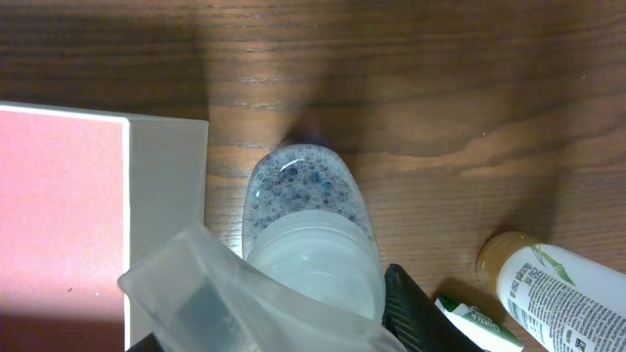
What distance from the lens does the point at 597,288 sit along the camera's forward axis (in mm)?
142

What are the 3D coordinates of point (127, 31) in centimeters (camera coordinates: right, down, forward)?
(-11.1, -8.7, 19.1)

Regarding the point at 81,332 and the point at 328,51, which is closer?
the point at 328,51

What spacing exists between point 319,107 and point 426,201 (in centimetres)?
9.4

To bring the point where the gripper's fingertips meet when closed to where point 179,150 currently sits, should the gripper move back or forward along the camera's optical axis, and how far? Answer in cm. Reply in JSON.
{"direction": "forward", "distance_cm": 6.2}

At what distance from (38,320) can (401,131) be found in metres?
0.278

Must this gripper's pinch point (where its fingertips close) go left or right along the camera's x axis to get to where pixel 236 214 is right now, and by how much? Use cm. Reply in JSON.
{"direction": "left", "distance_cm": 4.9}

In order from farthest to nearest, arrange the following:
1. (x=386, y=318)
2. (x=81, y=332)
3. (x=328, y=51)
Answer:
(x=81, y=332), (x=328, y=51), (x=386, y=318)

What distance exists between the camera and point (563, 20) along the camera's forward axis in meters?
0.193

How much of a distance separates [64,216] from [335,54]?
0.205 metres

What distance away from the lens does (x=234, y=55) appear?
194 millimetres

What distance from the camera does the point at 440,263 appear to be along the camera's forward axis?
8.51 inches

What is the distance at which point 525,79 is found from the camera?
198 mm

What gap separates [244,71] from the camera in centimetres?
19.6

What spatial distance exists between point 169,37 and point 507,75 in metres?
0.211

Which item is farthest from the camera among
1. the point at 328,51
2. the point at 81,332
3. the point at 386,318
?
the point at 81,332

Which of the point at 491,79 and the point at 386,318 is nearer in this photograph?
the point at 386,318

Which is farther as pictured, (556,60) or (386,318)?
(556,60)

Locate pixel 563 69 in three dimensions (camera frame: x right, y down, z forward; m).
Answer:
(0.159, -0.066, 0.197)

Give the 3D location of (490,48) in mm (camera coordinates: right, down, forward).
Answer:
(112, -78, 195)

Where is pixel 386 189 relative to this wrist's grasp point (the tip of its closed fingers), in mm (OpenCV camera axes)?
(50, -25, 113)

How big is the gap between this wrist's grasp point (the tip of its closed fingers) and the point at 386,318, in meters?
0.028

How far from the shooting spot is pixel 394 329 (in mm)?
69

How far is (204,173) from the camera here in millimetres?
200

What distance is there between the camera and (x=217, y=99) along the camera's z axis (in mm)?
198

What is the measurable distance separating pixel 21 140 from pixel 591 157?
368 millimetres

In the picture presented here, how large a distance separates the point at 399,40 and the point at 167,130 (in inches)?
5.66
